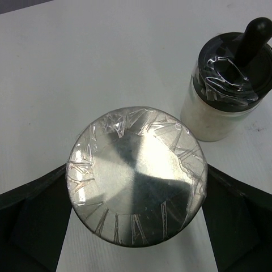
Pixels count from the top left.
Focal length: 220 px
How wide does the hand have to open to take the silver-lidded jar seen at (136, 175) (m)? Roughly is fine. 0.07 meters
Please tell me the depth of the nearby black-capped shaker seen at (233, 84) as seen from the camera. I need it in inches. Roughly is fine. Depth: 6 inches.
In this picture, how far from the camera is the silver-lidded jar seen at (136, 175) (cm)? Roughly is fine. 10 centimeters or so.
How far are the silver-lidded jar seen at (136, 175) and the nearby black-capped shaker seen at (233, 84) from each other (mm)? That's roughly 105 millimeters.
